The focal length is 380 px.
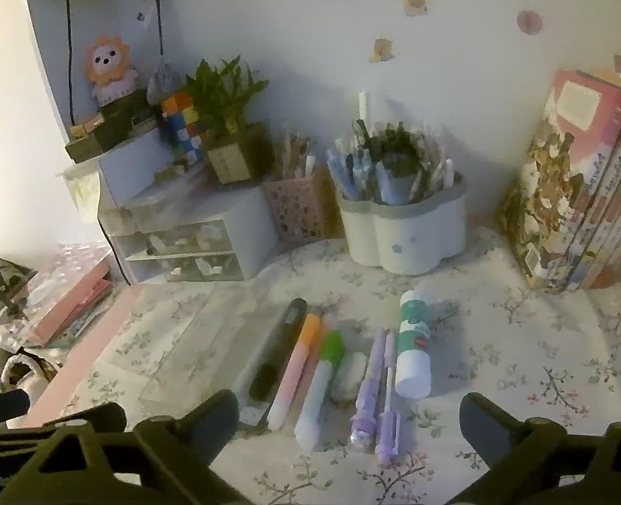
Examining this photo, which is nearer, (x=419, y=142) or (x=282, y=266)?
(x=419, y=142)

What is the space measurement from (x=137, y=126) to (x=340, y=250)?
33.2cm

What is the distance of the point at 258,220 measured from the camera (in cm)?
52.5

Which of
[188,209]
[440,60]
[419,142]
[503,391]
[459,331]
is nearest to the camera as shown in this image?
[503,391]

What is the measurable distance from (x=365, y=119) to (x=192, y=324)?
12.76 inches

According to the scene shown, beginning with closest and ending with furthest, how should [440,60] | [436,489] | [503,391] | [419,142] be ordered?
1. [436,489]
2. [503,391]
3. [419,142]
4. [440,60]

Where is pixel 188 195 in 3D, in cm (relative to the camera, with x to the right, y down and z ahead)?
(-16.2, -7.9, 49.9)

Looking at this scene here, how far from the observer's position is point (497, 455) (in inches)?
3.36

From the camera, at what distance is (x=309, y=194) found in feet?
1.674

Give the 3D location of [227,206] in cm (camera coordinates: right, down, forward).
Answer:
(-10.6, -6.0, 48.7)

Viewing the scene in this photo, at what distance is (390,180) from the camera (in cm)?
40.3

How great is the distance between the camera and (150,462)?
2.60 inches

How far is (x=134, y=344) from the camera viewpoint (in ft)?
1.463

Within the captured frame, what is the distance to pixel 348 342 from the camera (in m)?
0.365

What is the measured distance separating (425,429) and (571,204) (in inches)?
9.47

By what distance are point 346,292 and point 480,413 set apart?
335mm

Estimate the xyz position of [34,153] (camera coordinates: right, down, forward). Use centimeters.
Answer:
(-62.2, -24.4, 69.6)

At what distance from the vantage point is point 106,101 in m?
0.473

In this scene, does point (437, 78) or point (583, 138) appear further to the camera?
point (437, 78)

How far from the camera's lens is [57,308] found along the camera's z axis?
0.625 metres

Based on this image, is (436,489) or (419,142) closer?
(436,489)

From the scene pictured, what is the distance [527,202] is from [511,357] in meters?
0.203

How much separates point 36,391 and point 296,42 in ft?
2.567
